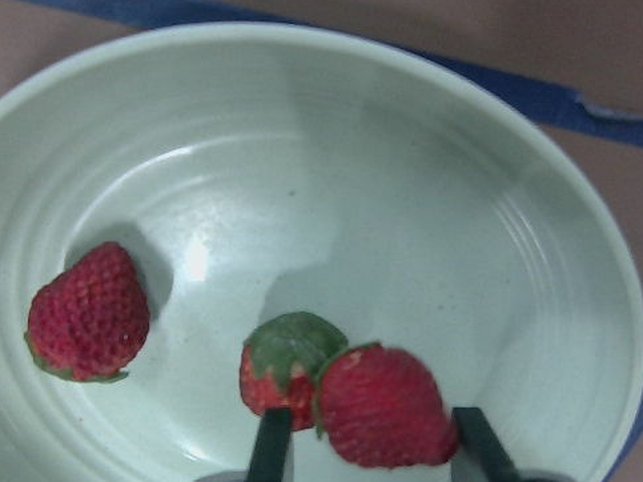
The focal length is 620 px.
by how far is the plate at (x=278, y=169) above or below the gripper axis in the wrist cam image
I need it in centimeters. Number only. Positive means down.
=> -6.8
In the approach direction, what's the distance between the fingertips and the plate at (x=278, y=169), in centimeters? Number only.
=> 0.8
State whether the plate at (x=278, y=169) appears left or right of the gripper.
=> left
